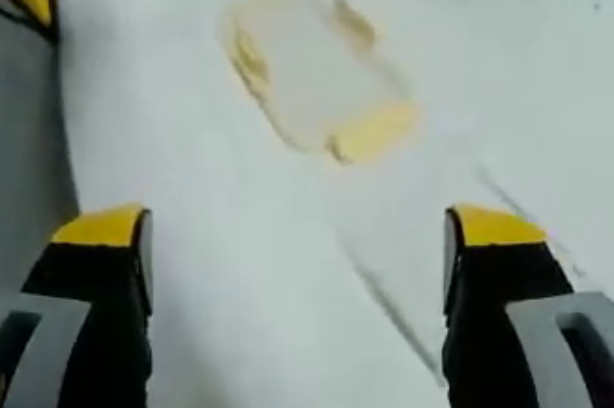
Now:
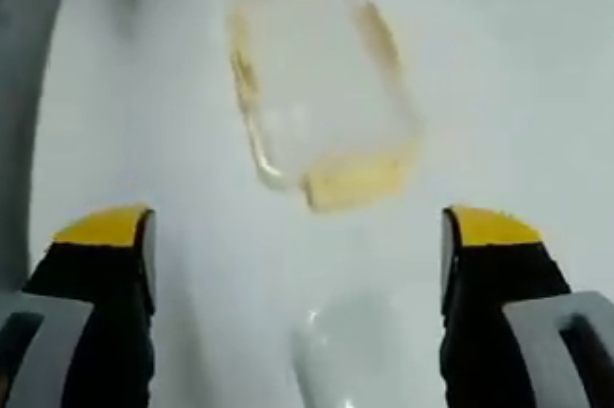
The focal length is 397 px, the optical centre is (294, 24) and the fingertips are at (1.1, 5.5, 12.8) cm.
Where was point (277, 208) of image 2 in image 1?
[307, 167]
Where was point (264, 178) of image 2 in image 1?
[291, 145]
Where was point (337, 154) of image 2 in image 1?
[346, 120]
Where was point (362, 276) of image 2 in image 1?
[391, 208]
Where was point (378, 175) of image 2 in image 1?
[389, 129]
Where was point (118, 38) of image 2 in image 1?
[124, 62]
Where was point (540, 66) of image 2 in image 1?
[493, 28]
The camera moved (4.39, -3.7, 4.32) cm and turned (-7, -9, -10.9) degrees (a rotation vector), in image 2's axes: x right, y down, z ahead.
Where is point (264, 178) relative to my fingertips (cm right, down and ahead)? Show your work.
In image 1: (291, 145)
Lens distortion: small
Corrected for the turn = (291, 145) rotated by (7, 9, 10.9) degrees = (335, 98)
Shift in y = 98 - 178 = -80 px
Pixels from centre = 98 - 24 = 74 px
Depth = (focal length * move down - pixels from centre * move ahead) / shift = (397 * (-3.7) - 74 * 4.32) / (-80) = (-1468.9 - 319.68) / (-80) = -1788.58 / (-80) = 22.4 cm
Right of the camera ~ -1.7 cm
Down from the camera ~ 9.2 cm
From the fingertips = (right, down, depth) - fingertips = (-1.7, 9.2, 22.4) - (1.1, 5.5, 12.8) = (-2.8, 3.7, 9.6) cm
If I closed now, would that point be between the fingertips? no
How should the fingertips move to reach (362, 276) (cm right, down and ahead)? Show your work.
In image 1: (391, 208)
Lens distortion: too large to triangulate
Estimated depth ~ 17.7 cm
Right of the camera ~ 3.6 cm
Down from the camera ~ 13.3 cm
From the fingertips = (right, down, depth) - fingertips = (3.6, 13.3, 17.7) - (1.1, 5.5, 12.8) = (2.5, 7.8, 4.9) cm
If I closed now, would that point be between the fingertips? no
